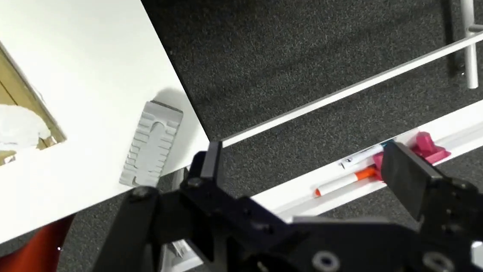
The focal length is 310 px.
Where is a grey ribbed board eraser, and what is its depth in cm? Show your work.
Pixel: (161, 118)
Opposite edges: (132, 140), (168, 153)
Apparent span = √((168 − 132)² + (153 − 140)²) = 38 px
Physical span ≈ 4.9 cm
Depth = focal length × physical span / apparent span = 310 × 4.9 / 38 = 40.0 cm
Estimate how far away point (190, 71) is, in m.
1.198
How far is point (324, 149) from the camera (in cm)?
137.1
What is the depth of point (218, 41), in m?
1.176
